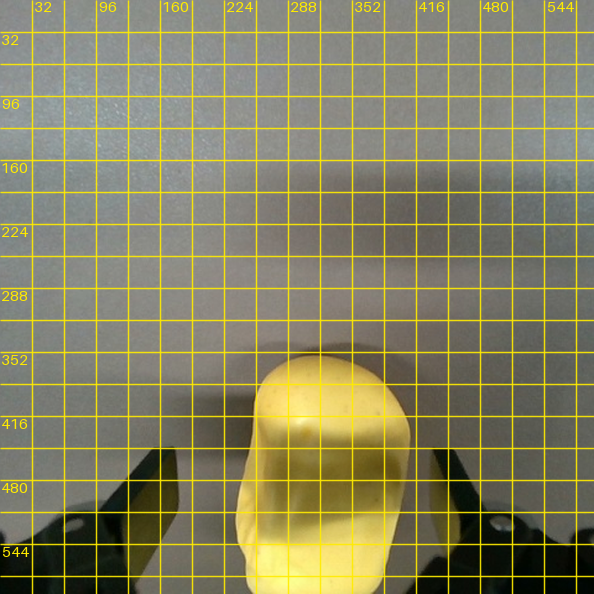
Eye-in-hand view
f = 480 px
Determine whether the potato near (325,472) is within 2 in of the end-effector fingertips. yes
